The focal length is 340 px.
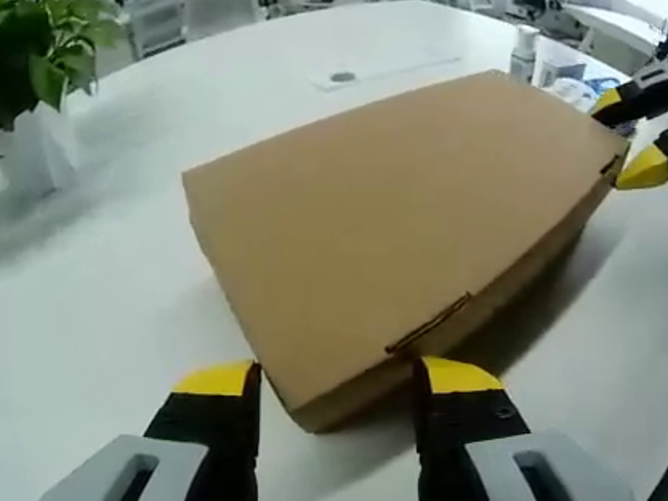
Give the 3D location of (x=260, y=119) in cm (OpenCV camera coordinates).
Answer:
(-9.5, -16.8, 40.6)

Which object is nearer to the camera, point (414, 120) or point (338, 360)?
point (338, 360)

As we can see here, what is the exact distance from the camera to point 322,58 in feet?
1.780

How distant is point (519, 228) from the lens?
0.458ft

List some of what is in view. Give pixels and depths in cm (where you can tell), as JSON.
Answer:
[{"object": "white round table", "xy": [42, 325]}, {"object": "potted green plant", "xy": [10, 69]}, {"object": "flat brown cardboard shoe box", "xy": [402, 221], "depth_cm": 14.6}]

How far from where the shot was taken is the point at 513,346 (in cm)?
19.7

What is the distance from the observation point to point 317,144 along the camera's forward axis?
186 millimetres

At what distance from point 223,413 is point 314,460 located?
0.115 metres

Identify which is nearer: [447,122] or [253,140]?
[447,122]

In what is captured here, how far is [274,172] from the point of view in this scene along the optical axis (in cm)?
17.3

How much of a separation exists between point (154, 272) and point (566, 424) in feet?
1.070

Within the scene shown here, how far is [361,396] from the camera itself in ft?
0.401

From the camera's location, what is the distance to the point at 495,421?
0.070 m

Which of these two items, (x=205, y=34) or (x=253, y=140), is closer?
(x=253, y=140)

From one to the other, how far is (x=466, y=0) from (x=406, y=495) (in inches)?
140.33

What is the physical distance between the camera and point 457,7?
2298mm

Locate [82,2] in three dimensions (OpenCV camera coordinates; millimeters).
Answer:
(-359, -339, 279)

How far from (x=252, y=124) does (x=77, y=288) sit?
284 mm
